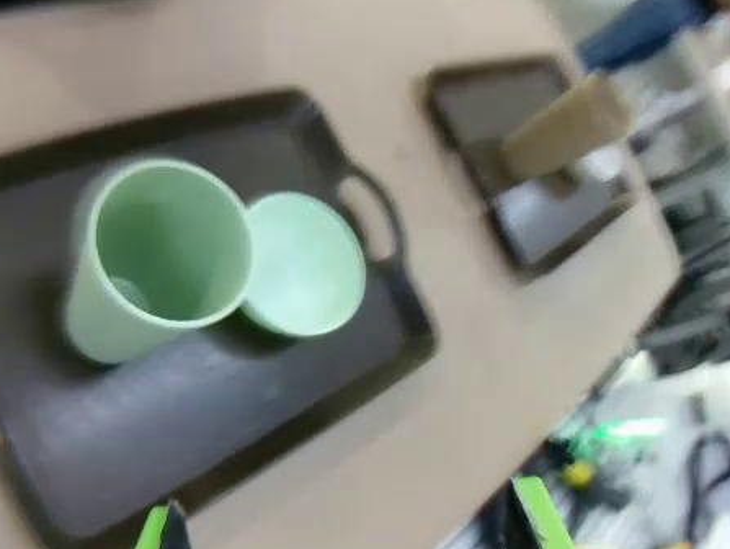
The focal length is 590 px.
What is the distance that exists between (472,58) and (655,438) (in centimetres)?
68.3

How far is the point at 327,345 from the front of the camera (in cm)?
50.0

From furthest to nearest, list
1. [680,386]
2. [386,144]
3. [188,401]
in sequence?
[680,386] → [386,144] → [188,401]

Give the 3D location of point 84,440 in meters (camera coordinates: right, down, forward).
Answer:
(-0.189, 0.113, 0.361)

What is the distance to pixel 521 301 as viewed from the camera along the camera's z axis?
26.74 inches

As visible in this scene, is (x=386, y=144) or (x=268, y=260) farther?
(x=386, y=144)

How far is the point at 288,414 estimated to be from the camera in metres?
0.46

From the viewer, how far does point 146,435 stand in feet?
1.27

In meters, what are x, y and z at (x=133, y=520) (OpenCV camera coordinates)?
(-0.156, 0.168, 0.360)

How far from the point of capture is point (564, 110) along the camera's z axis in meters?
0.66

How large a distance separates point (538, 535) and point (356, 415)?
403mm

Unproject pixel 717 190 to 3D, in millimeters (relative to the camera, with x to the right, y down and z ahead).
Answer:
(1471, -353, 2157)

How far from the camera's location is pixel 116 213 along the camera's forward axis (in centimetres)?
30.6

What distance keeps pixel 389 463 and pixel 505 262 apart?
289 mm

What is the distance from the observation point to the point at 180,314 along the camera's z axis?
1.176 ft

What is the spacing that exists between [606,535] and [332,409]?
694 millimetres

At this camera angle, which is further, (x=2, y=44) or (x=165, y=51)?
(x=165, y=51)

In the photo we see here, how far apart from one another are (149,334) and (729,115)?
2.33 m

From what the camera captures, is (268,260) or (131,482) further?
(268,260)

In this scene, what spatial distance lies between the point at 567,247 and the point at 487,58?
29.4 cm

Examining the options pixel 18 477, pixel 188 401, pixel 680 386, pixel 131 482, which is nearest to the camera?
pixel 18 477

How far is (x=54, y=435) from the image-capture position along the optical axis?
1.148 ft

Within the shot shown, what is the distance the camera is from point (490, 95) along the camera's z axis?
77.3 cm
